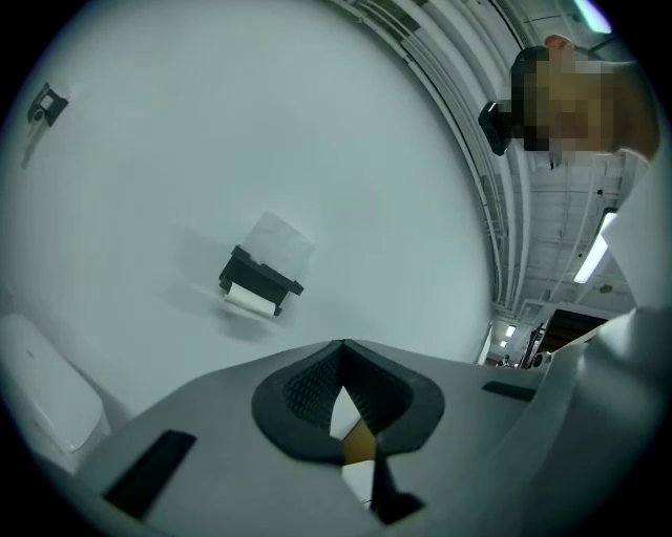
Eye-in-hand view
1. Check the photo: how much farther is the spot at pixel [436, 251] than the spot at pixel [338, 293]? Measure in mm.
281
2. Check the photo: how much farther is the spot at pixel [345, 151] than the spot at pixel [243, 315]? Measure in mm.
79
3. Check the photo: how much farther is the spot at pixel [392, 176] than the spot at pixel [242, 200]? Measure in mm.
223
4. Could you estimate how far the spot at pixel [455, 154] is from the camera? Measure in mm.
873
